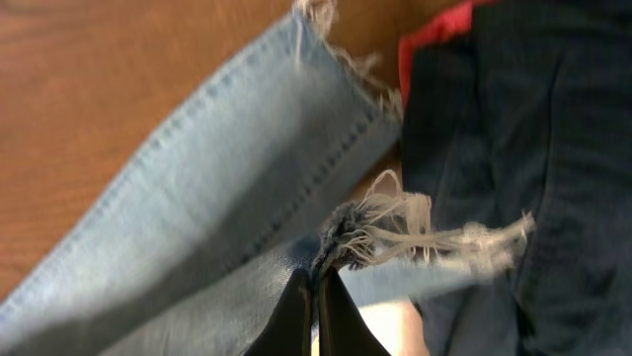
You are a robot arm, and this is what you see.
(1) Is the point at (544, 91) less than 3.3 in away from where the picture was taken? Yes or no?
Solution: No
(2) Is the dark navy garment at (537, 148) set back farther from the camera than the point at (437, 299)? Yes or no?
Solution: No
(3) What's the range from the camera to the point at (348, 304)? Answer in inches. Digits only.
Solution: 2.8
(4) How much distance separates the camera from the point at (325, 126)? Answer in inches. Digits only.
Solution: 9.9
